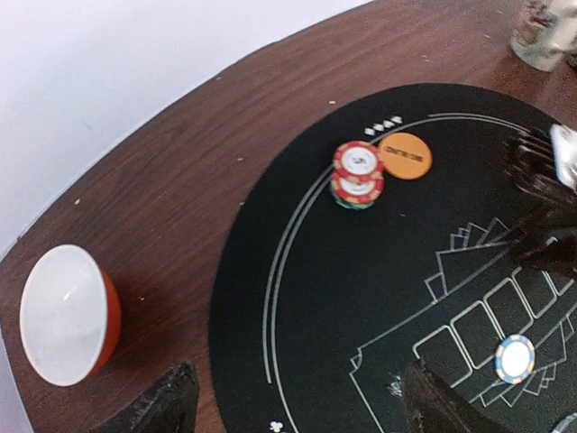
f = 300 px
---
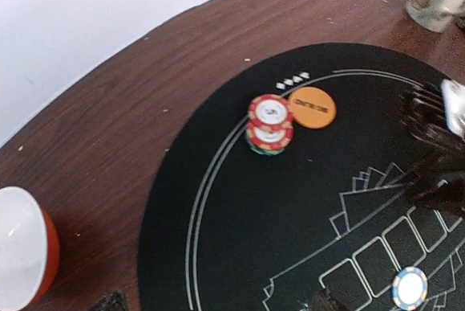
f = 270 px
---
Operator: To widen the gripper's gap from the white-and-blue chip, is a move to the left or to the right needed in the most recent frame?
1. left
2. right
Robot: 1.
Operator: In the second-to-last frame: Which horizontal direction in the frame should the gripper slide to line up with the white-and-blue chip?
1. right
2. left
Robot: 1.
